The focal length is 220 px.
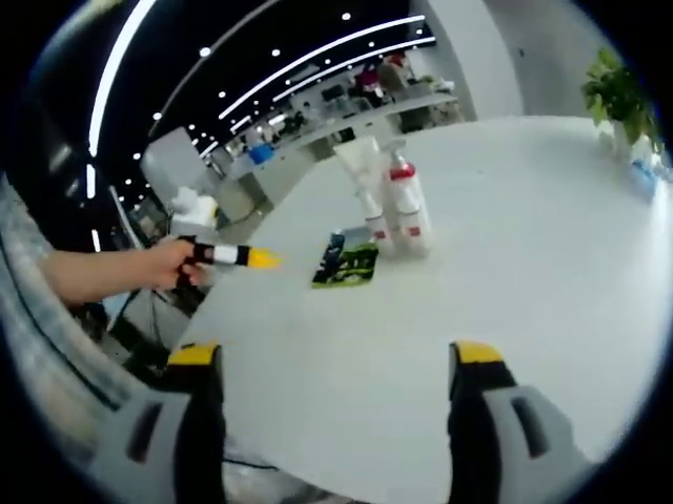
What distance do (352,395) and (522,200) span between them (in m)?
0.42

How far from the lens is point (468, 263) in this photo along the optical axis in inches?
10.39

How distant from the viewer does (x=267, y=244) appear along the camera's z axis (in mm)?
595

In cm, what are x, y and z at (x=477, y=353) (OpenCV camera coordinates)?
(6.8, 5.0, 8.1)

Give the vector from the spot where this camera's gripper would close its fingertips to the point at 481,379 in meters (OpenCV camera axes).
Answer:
(0.047, -0.003, -0.066)

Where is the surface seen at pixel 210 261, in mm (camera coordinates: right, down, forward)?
(-178, 18, 276)

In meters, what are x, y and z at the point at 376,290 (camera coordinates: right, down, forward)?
(0.058, 0.058, 0.306)

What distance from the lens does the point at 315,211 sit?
24.22 inches

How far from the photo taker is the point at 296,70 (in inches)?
167.75

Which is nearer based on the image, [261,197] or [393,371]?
[393,371]

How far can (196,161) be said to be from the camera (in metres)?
3.64

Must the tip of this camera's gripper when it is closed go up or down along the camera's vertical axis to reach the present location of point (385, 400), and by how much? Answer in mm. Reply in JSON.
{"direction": "down", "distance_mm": 99}

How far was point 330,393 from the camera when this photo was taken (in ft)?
0.70

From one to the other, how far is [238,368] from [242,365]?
0.01 meters

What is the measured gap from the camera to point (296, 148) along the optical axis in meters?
2.51

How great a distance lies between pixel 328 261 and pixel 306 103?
5713 millimetres

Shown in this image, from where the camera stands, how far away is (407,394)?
178 millimetres

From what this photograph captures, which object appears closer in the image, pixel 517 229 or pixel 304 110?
pixel 517 229

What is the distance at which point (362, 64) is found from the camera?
3.95 m

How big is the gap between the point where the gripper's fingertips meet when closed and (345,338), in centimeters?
15.0

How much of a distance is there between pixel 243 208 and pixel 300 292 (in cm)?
349.8

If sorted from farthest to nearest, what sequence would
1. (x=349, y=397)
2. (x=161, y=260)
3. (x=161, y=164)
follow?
(x=161, y=164), (x=161, y=260), (x=349, y=397)

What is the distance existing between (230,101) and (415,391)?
19.023 ft

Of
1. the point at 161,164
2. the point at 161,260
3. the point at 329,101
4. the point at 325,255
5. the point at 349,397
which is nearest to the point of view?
the point at 349,397

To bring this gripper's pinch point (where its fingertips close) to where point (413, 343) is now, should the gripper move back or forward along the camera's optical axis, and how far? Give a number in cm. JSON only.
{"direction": "forward", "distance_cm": 9.2}

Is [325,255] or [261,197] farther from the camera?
[261,197]

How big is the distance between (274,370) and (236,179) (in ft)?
10.93
